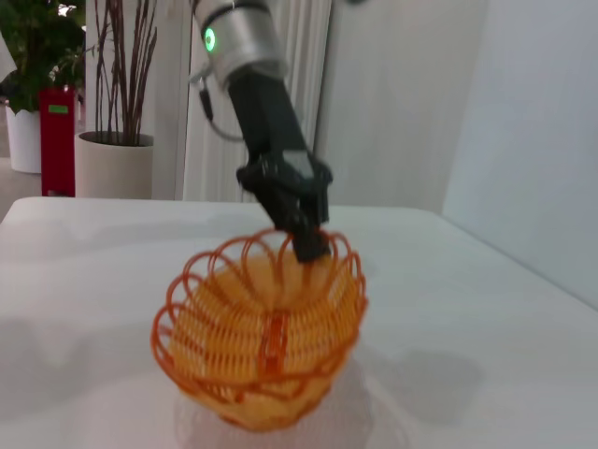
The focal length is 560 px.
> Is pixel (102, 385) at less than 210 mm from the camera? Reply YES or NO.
NO
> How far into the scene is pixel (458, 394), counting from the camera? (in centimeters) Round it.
40
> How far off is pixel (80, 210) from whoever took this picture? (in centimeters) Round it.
69
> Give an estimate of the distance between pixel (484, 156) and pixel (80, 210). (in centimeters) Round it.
53
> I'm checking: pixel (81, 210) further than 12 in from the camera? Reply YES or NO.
YES
